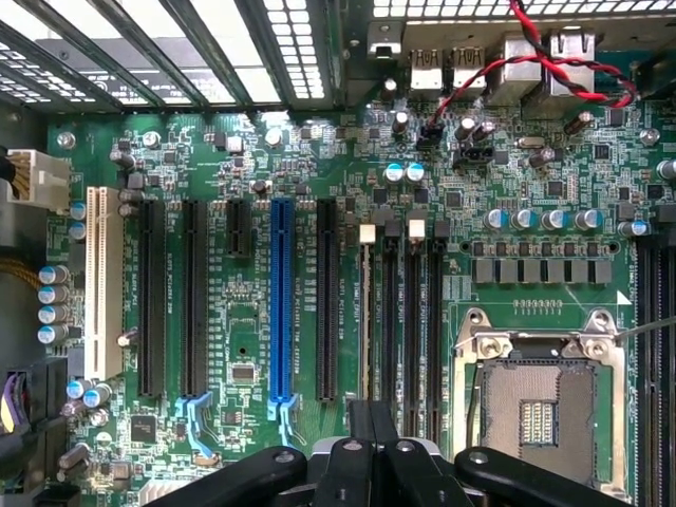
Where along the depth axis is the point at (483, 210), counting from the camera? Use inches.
7.5

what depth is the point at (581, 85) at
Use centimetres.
15.9

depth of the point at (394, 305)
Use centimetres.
18.9

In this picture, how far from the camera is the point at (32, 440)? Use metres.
0.148

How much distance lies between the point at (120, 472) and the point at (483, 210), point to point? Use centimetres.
20.9

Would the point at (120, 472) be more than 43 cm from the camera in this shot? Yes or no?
no

